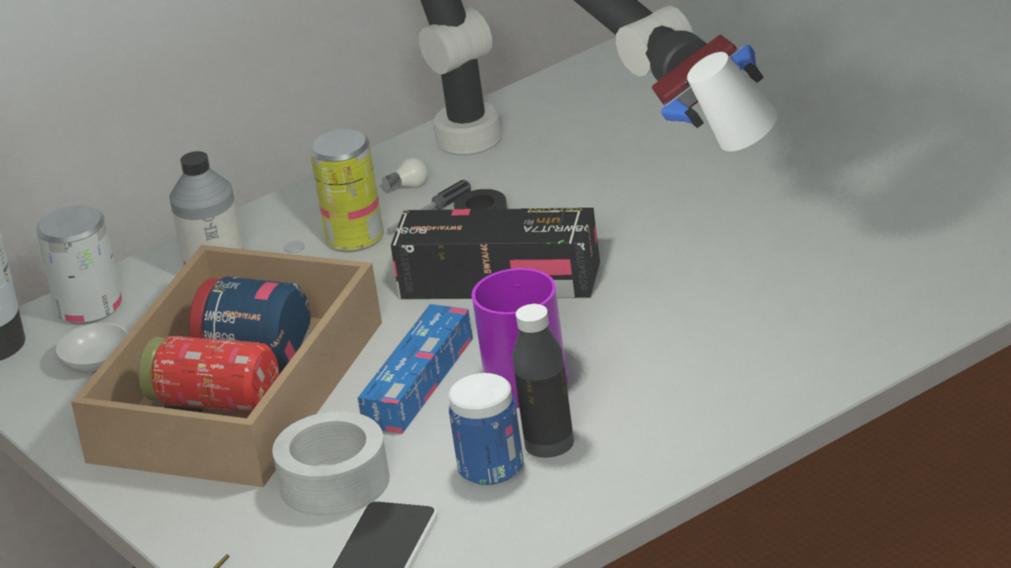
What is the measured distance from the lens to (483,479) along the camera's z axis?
3.086 metres

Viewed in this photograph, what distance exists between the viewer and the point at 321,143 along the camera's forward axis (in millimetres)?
3460

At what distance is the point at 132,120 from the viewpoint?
12.705 ft

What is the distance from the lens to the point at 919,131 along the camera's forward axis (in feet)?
11.725

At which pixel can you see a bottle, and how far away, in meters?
(541, 385), 3.078 meters

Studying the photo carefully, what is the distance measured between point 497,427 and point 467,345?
263 mm

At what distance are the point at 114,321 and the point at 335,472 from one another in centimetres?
47.4

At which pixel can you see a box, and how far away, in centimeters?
[416,367], 321.8 centimeters

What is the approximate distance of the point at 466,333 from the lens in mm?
3302

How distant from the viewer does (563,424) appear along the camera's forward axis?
311.1 centimetres

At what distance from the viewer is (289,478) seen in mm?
3078

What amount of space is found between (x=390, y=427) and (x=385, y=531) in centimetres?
17.7

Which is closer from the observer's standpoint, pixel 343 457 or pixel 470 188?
pixel 343 457

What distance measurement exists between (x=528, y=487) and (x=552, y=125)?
71.1cm

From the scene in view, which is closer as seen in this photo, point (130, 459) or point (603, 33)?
point (130, 459)

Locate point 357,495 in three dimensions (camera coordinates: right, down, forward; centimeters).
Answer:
(-14.3, 20.4, 307.9)

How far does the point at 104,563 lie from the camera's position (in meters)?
4.109

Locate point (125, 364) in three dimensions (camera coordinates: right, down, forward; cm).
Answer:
(-38.7, 8.2, 325.1)
